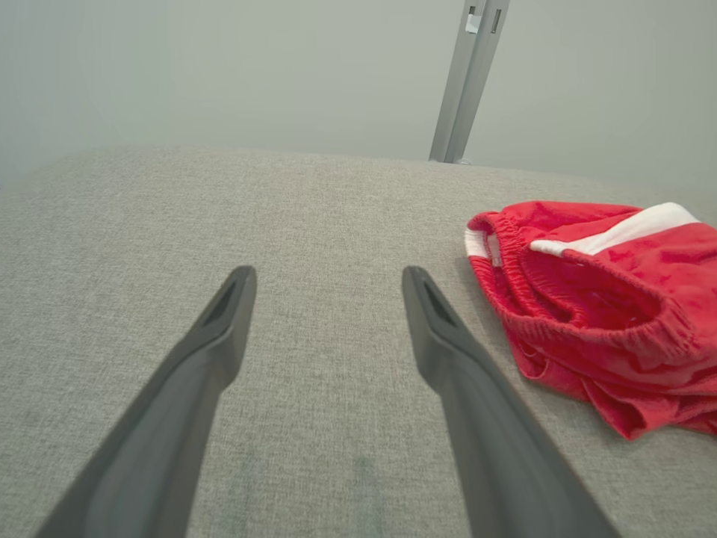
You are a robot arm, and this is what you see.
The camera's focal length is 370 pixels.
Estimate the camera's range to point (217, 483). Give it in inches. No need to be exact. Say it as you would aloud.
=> six inches
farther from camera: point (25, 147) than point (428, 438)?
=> yes
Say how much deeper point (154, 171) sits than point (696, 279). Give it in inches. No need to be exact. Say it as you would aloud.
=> five inches
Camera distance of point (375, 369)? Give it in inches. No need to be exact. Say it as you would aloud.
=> eight inches
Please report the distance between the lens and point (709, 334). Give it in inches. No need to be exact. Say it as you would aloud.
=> seven inches
